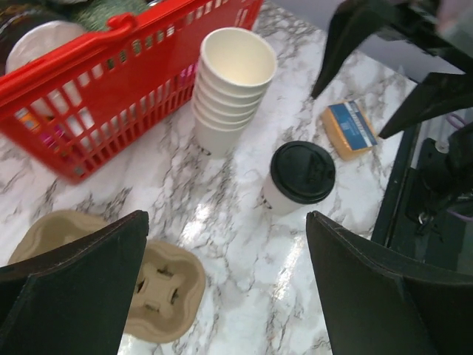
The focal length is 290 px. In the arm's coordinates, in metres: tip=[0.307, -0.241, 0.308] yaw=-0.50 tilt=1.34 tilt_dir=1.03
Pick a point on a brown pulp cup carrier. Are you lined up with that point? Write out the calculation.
Brown pulp cup carrier: pixel (170, 288)
Spot straight below the gripper: (200, 278)
Error right in the picture ≈ -0.036 m
Error up in the picture ≈ -0.007 m
Picture right, in the arm's axes = (cos(yaw), sin(yaw)) = (cos(-0.50), sin(-0.50)) = (0.878, -0.479)
Picture up, in the arm's axes = (-sin(yaw), cos(yaw)) = (0.479, 0.878)
Move = error right · picture right + error up · picture up = -0.036 · (0.878, -0.479) + (-0.007) · (0.479, 0.878) = (-0.035, 0.011) m
Target = tip + move = (0.307, -0.241) + (-0.035, 0.011) = (0.272, -0.230) m
Length of the move = √((-0.035)² + 0.011²) = 0.037 m
Lined up (within 0.02 m)? 0.037 ≥ 0.02, so no
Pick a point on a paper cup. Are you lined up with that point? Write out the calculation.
Paper cup: pixel (240, 62)
Spot straight below the gripper: (200, 278)
Error right in the picture ≈ 0.031 m
Error up in the picture ≈ 0.248 m
Picture right, in the arm's axes = (cos(yaw), sin(yaw)) = (cos(-0.50), sin(-0.50)) = (0.878, -0.479)
Picture up, in the arm's axes = (-sin(yaw), cos(yaw)) = (0.479, 0.878)
Move = error right · picture right + error up · picture up = 0.031 · (0.878, -0.479) + 0.248 · (0.479, 0.878) = (0.146, 0.203) m
Target = tip + move = (0.307, -0.241) + (0.146, 0.203) = (0.453, -0.038) m
Length of the move = √(0.146² + 0.203²) = 0.250 m
Lined up (within 0.02 m)? 0.250 ≥ 0.02, so no
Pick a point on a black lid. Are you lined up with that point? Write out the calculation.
Black lid: pixel (303, 166)
Spot straight below the gripper: (200, 278)
Error right in the picture ≈ 0.123 m
Error up in the picture ≈ 0.136 m
Picture right, in the arm's axes = (cos(yaw), sin(yaw)) = (cos(-0.50), sin(-0.50)) = (0.878, -0.479)
Picture up, in the arm's axes = (-sin(yaw), cos(yaw)) = (0.479, 0.878)
Move = error right · picture right + error up · picture up = 0.123 · (0.878, -0.479) + 0.136 · (0.479, 0.878) = (0.173, 0.060) m
Target = tip + move = (0.307, -0.241) + (0.173, 0.060) = (0.480, -0.181) m
Length of the move = √(0.173² + 0.060²) = 0.183 m
Lined up (within 0.02 m)? 0.183 ≥ 0.02, so no
